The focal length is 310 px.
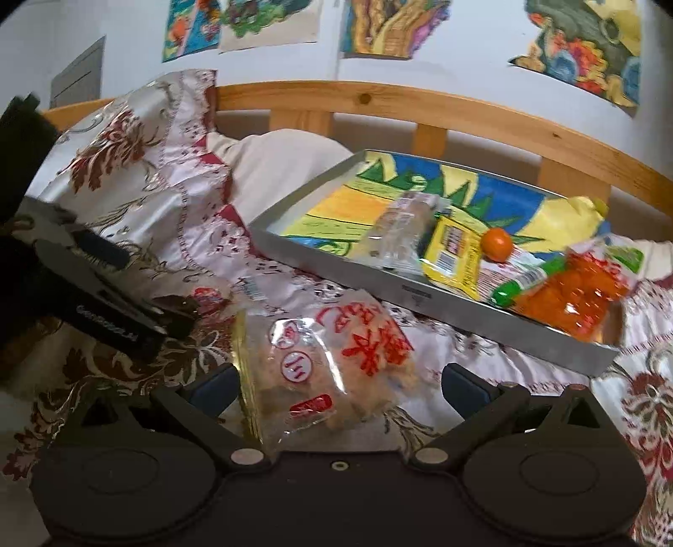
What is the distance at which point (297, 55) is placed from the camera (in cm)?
47.5

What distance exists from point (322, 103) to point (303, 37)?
18.3 centimetres

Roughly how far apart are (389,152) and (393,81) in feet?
0.481

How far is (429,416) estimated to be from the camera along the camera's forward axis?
0.532 ft

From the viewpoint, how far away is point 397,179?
0.420 m

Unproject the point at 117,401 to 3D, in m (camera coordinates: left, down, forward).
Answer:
(0.062, 0.031, 0.068)

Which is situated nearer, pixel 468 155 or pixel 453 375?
pixel 453 375

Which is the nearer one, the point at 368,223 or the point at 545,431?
the point at 545,431

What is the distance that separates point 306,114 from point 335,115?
5.0 cm

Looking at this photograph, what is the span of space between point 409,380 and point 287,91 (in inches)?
19.67

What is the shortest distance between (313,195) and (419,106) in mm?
206

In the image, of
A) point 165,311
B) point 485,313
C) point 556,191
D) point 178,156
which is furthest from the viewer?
point 178,156

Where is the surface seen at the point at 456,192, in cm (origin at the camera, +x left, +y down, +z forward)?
(-15.3, -12.9, 38.4)

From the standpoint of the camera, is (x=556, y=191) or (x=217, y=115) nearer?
(x=556, y=191)

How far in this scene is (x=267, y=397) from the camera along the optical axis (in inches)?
5.87

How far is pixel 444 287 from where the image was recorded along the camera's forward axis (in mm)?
225

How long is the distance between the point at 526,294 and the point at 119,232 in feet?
1.190

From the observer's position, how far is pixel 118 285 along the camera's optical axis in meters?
0.140

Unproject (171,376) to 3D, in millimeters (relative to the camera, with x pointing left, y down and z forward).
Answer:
(108, 55, 174)

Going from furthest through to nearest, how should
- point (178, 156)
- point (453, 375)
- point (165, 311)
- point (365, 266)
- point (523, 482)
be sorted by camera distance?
point (178, 156) > point (365, 266) > point (165, 311) > point (453, 375) > point (523, 482)

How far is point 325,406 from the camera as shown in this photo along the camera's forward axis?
0.147 metres

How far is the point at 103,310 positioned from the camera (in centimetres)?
11.5

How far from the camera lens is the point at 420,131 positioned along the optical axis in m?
0.404
